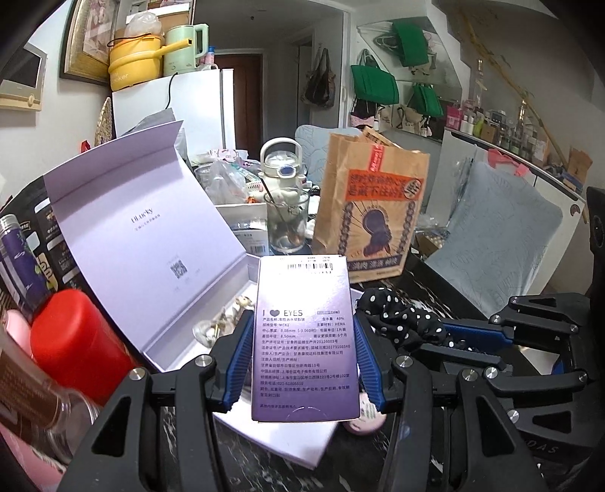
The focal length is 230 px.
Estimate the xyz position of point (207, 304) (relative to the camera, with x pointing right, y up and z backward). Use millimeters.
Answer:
(-133, -67, -303)

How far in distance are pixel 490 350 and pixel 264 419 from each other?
0.428ft

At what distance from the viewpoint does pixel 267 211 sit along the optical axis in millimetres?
423

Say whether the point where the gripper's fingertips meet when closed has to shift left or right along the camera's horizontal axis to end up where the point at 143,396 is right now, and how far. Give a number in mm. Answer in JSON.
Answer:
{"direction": "left", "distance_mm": 52}

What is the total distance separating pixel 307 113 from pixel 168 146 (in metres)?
2.781

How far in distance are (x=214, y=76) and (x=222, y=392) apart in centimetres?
102.8

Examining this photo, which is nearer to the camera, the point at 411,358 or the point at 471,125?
the point at 411,358

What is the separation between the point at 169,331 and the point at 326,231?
27.7 cm

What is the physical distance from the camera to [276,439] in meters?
0.194

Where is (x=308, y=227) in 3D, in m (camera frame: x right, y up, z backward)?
(0.015, 0.066, -0.528)

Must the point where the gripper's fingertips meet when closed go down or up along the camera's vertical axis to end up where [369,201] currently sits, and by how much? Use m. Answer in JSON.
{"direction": "up", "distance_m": 0.113}

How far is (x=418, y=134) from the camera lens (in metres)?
1.992

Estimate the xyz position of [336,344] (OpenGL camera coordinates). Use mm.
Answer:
(17, -43, -106)

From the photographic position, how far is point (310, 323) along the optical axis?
0.366 feet

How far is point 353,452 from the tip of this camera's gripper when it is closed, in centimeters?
19.6

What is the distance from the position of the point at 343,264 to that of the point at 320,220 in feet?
0.861

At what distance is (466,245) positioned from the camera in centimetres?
73.3

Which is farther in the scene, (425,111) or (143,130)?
(425,111)

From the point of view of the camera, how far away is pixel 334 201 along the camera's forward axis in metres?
0.318

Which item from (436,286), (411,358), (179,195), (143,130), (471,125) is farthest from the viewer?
(471,125)

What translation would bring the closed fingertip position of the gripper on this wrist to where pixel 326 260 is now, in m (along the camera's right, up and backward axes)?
(0.015, 0.032, -0.001)

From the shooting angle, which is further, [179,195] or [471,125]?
[471,125]

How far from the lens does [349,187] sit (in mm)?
290

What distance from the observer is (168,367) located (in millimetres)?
246

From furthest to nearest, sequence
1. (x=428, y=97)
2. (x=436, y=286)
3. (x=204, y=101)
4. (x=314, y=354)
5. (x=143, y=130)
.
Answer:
1. (x=428, y=97)
2. (x=204, y=101)
3. (x=436, y=286)
4. (x=143, y=130)
5. (x=314, y=354)

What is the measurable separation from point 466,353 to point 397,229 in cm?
28.9

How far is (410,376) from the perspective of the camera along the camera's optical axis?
0.067 metres
